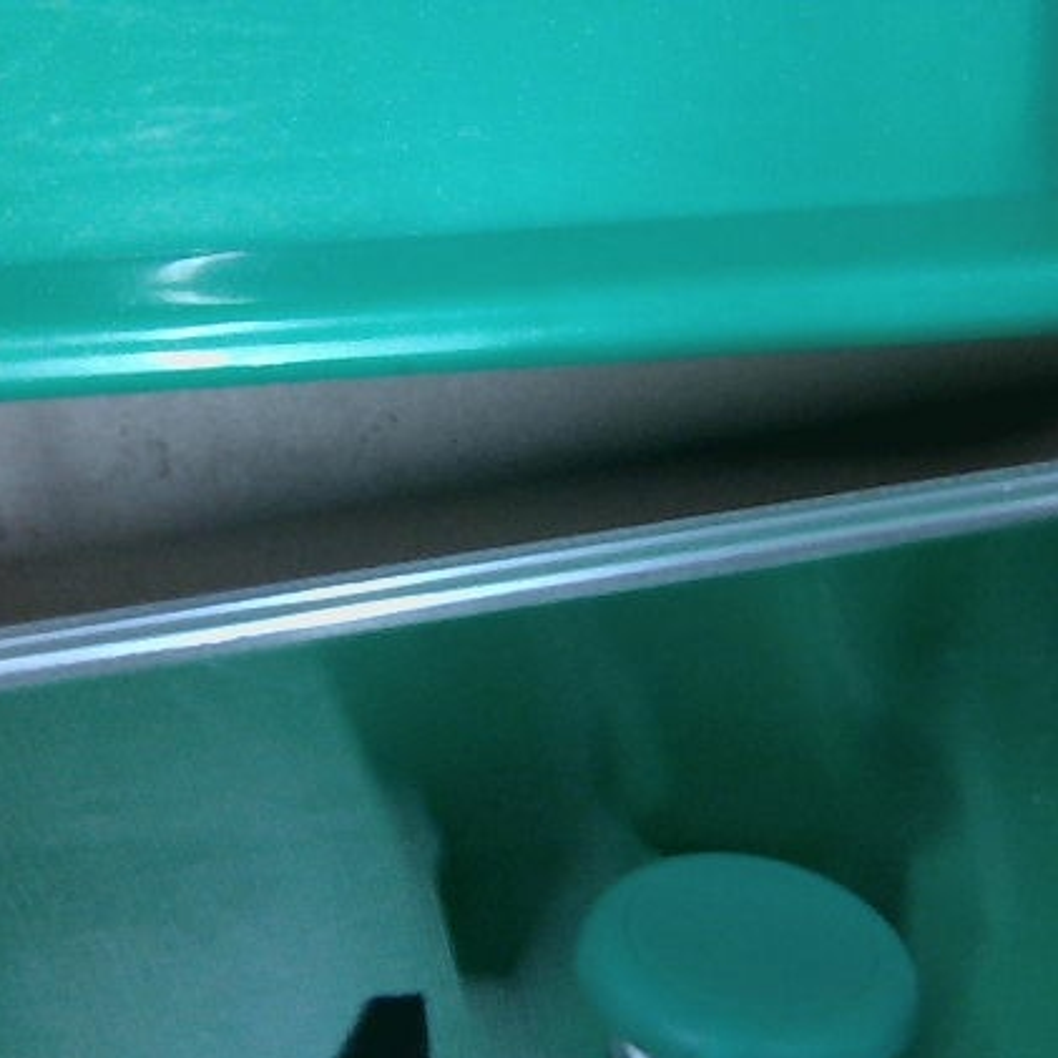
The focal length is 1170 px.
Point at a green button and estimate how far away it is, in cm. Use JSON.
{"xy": [745, 968], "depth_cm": 12.9}
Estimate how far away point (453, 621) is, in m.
0.139
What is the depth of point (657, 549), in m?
0.146
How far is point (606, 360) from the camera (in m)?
0.174
